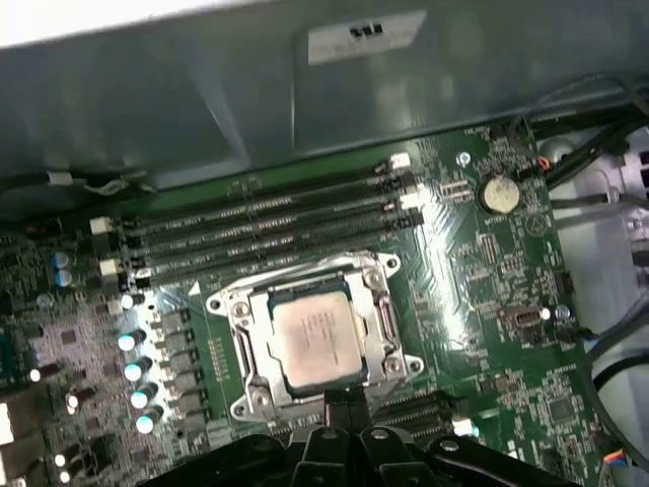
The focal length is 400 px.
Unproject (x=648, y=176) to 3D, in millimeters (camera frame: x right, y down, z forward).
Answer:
(189, -42, 231)

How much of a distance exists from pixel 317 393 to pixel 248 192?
0.109m

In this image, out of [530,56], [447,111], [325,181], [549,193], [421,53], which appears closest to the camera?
[421,53]

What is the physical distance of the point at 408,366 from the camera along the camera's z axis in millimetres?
211

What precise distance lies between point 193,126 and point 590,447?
10.21 inches

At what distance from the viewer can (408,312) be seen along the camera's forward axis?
214 mm

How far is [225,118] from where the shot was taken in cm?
13.7

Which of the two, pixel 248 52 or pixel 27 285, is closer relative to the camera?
pixel 248 52

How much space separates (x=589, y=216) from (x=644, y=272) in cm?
4.7

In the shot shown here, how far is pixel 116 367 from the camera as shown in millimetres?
201

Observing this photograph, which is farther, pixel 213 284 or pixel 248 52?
pixel 213 284

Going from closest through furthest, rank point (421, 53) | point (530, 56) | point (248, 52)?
point (248, 52)
point (421, 53)
point (530, 56)

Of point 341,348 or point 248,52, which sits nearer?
point 248,52

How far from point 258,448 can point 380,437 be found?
0.109 feet

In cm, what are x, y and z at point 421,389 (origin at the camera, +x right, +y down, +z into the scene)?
(5.3, 7.5, 21.3)

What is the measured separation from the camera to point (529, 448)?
21.7 centimetres

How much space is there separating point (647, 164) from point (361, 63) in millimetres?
209

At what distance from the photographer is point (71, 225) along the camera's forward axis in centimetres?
20.3

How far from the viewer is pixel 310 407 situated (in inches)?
8.12

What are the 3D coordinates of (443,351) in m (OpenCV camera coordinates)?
(0.065, 0.056, 0.215)

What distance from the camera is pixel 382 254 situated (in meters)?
0.213

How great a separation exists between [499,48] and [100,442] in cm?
24.5

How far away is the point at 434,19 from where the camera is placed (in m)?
0.103
